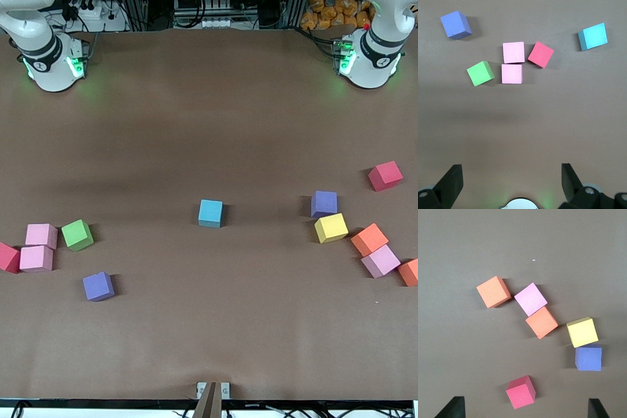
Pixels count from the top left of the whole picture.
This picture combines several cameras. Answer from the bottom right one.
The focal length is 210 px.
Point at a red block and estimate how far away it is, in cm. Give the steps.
Position in the image: (520, 392)
Edge pixels: (516, 379), (526, 405)
Apparent size = √((526 - 516)² + (405 - 379)²) = 28 px
True size ≈ 7.6 cm
Depth = focal length · true size / apparent size = 210 · 7.6 / 28 = 57.0 cm
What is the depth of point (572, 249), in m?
0.56
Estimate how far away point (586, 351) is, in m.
0.54
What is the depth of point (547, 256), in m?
0.57
